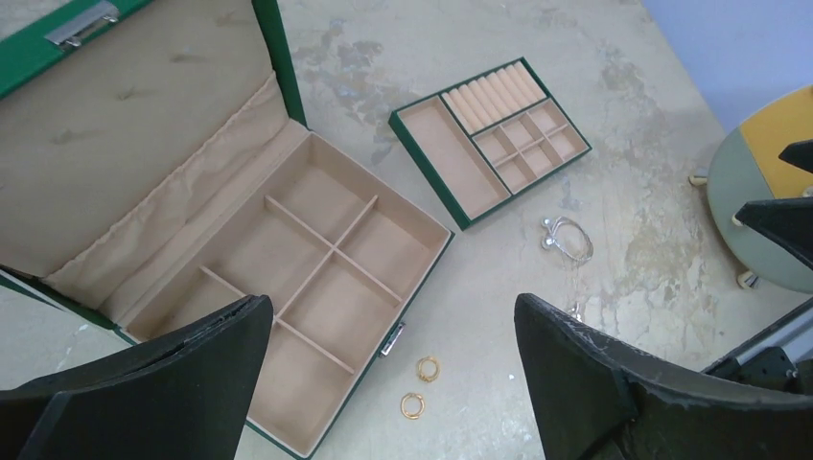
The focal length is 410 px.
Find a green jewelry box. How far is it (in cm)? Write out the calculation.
Position in the image: (489, 136)
Endpoints: (457, 84), (525, 190)
Span in pixels = √((525 - 457)² + (190 - 84)²) = 126 px
Physical span ≈ 15.4 cm
Depth = focal length · physical span / span in pixels = 410 · 15.4 / 126 = 50.1 cm
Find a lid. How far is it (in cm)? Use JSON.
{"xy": [111, 110], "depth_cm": 22.5}
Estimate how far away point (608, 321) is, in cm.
47.6
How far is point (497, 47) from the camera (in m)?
0.57
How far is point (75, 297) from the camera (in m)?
0.26
